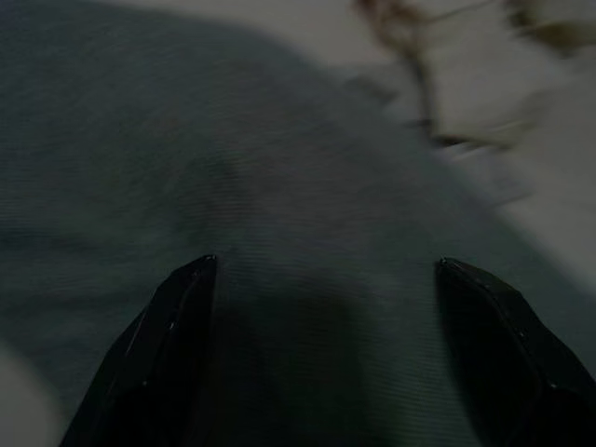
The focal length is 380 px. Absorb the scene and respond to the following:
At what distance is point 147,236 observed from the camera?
0.11 meters

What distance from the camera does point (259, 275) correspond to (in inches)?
4.03

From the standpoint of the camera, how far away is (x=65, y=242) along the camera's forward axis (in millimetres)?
104

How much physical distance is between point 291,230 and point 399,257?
0.03 meters

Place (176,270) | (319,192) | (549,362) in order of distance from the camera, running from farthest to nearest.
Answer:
(319,192)
(176,270)
(549,362)

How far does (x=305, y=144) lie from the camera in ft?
0.40

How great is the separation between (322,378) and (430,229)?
0.06 metres

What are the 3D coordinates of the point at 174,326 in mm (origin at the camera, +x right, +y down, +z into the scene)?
(-26, 23, 79)

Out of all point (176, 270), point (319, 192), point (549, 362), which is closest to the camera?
point (549, 362)

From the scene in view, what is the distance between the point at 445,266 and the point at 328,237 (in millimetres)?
33

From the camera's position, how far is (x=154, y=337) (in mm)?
72

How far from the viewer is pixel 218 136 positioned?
0.11m

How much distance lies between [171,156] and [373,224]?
2.48 inches

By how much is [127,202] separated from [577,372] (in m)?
0.11

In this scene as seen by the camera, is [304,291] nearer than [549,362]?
No

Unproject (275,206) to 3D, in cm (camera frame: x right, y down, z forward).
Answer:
(-0.7, -0.3, 11.0)

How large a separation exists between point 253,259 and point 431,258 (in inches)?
2.14

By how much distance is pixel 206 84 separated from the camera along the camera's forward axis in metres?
0.12

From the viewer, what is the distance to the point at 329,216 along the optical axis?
0.11 meters

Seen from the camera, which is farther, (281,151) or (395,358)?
(281,151)

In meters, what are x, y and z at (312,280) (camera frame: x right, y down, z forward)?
(0.004, 0.017, 0.104)

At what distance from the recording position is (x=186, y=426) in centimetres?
7.7
